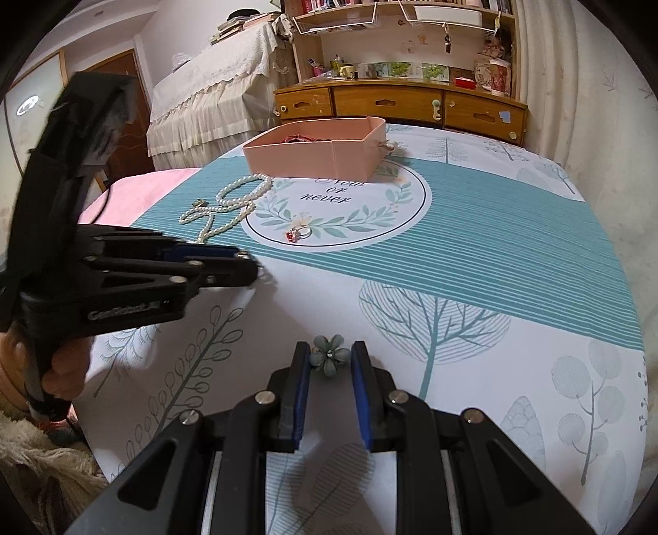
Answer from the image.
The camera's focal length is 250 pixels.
How far is pixel column 194, row 198 from where the picture was taken? No need to be exact. Reply in plain English.
Roughly 31 centimetres.
Where along the depth axis is pixel column 181, row 443, counting from the camera? No need to be exact. Reply in plain English.
I'd say 5 centimetres.
Tell me how far it is between pixel column 280, row 405 and pixel column 181, row 443. No need to be exact. Reply in plain English.
I get 4 centimetres.
What's the camera depth reading for pixel column 418, row 358? No need to be exact. Reply in plain English.
I'd say 12 centimetres.
Which is the more distant of pixel column 280, row 405 and pixel column 330, row 328? Reply in plain English.
Pixel column 330, row 328 lies farther out.
